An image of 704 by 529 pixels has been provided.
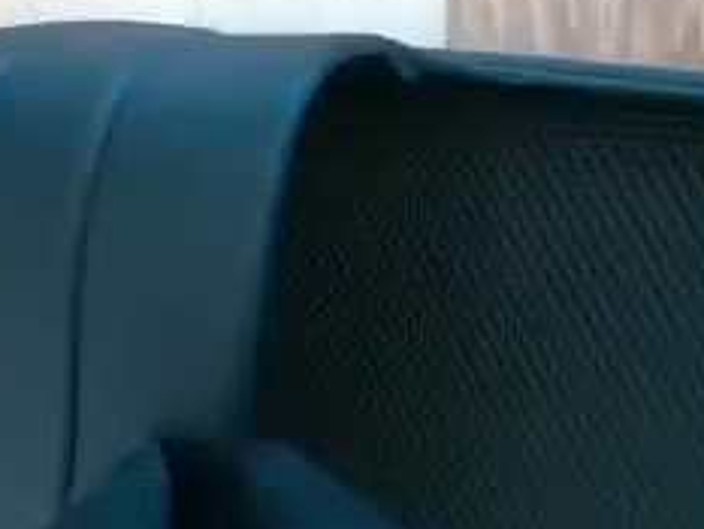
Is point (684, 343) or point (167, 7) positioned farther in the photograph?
point (167, 7)

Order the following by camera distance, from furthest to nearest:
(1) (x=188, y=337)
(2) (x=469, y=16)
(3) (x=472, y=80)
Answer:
(2) (x=469, y=16)
(3) (x=472, y=80)
(1) (x=188, y=337)

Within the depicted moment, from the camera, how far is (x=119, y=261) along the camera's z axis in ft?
0.349

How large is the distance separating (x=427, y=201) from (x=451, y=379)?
0.085 feet

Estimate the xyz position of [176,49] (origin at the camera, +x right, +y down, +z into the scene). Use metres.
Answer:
(-0.021, -0.026, 0.116)

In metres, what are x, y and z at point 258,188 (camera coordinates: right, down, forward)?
(-0.010, -0.008, 0.101)

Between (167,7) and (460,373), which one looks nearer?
(460,373)

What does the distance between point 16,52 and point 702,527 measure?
0.113 metres

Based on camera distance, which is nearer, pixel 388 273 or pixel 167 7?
pixel 388 273

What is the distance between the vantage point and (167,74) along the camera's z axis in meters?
0.111

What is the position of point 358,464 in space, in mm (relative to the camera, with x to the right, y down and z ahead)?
(0, 29, 145)

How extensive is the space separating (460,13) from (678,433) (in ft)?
0.235

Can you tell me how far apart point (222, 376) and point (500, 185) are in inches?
2.36

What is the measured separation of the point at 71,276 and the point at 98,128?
0.057ft

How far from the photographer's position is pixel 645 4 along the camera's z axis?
0.528ft

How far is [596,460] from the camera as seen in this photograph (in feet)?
0.485

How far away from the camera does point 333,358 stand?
144mm

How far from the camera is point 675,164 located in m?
0.143

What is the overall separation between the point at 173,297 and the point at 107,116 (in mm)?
23

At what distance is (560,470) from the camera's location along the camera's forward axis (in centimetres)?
14.8

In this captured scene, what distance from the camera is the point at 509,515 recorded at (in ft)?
0.488

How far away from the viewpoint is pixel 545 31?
16.4 cm

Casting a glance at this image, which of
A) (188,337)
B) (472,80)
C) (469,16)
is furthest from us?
(469,16)
